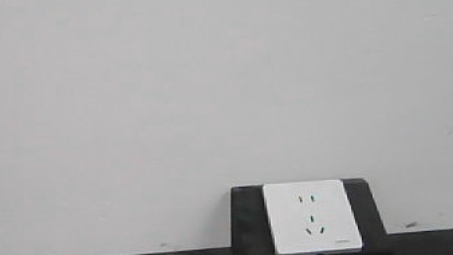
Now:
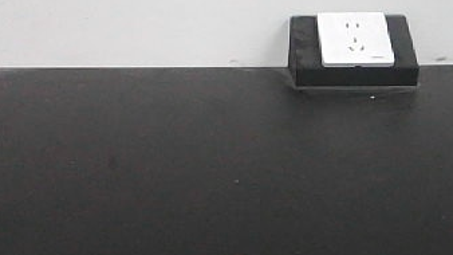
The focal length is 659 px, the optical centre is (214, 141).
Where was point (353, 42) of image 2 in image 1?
[310, 222]
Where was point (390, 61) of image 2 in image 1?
[358, 245]
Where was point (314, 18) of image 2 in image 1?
[259, 190]
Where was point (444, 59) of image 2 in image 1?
[414, 225]
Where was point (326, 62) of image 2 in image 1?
[280, 252]
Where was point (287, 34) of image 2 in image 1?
[228, 209]
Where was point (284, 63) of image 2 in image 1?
[228, 244]
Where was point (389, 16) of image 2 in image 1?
[347, 183]
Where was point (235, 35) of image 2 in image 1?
[164, 215]
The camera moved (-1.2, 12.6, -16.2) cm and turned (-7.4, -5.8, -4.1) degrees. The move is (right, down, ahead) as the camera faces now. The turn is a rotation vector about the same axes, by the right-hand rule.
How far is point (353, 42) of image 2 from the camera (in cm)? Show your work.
In image 1: (310, 222)
Lens distortion: small
With the camera's turn undone = (310, 222) rotated by (7.4, 5.8, 4.1) degrees = (375, 146)
Disparity in y = 146 - 42 = 104 px
Pixels from centre = 146 - 141 = 5 px
Depth = (focal length * move down - pixels from centre * move ahead) / disparity = (659 * 12.6 - 5 * (-16.2)) / 104 = (8303.4 - (-81)) / 104 = 8384.4 / 104 = 80.6 cm
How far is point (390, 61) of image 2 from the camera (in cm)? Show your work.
In image 1: (358, 245)
Lens distortion: small
With the camera's turn undone = (358, 245) rotated by (7.4, 5.8, 4.1) degrees = (422, 173)
Disparity in y = 173 - 61 = 112 px
Pixels from centre = 173 - 141 = 32 px
Depth = (focal length * move down - pixels from centre * move ahead) / disparity = (659 * 12.6 - 32 * (-16.2)) / 112 = (8303.4 - (-518.4)) / 112 = 8821.8 / 112 = 78.8 cm
